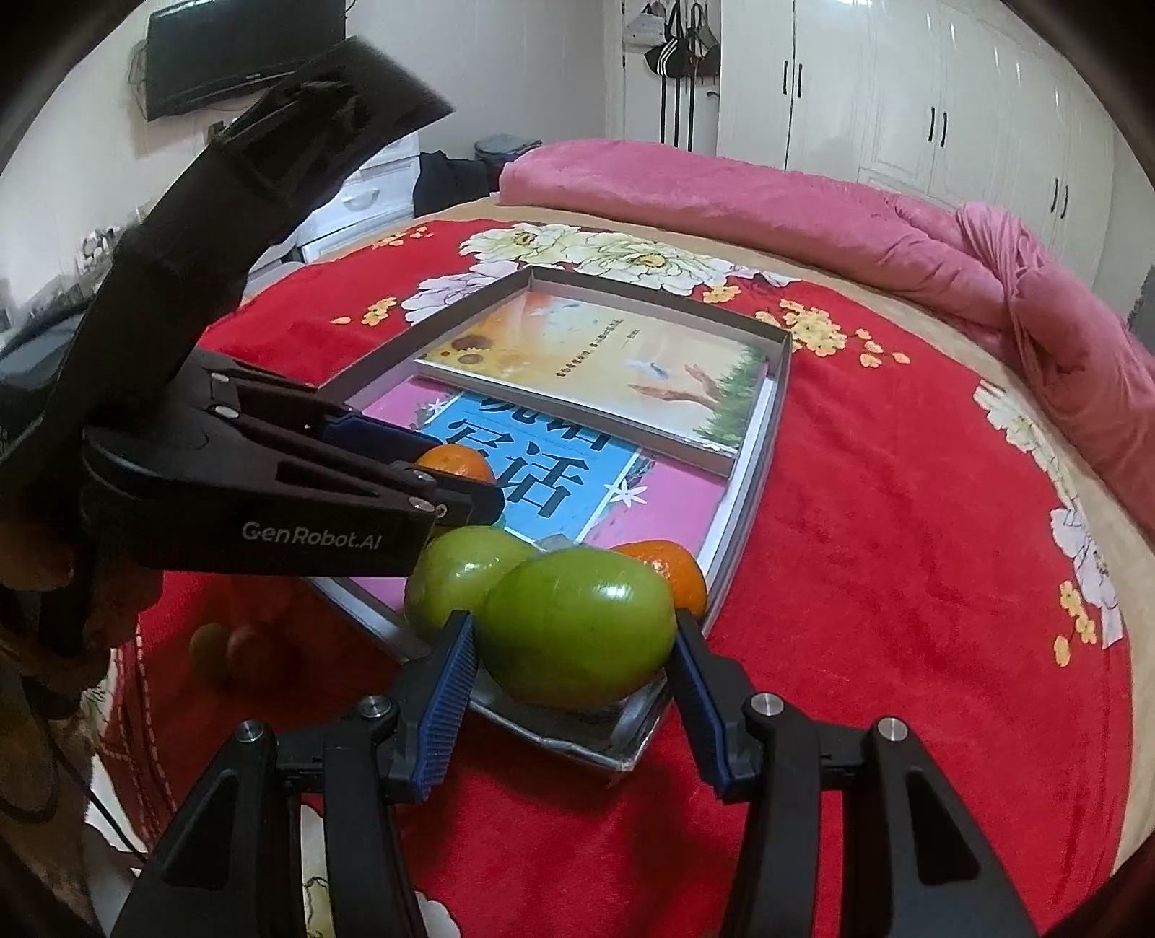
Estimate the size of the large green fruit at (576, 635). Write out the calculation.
Real size ~ 3.7 cm
Edges: (576, 548), (576, 708)
Size in pixels = 708 - 548 = 160 px
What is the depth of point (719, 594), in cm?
13.4
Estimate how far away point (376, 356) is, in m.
0.244
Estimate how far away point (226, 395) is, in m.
0.100
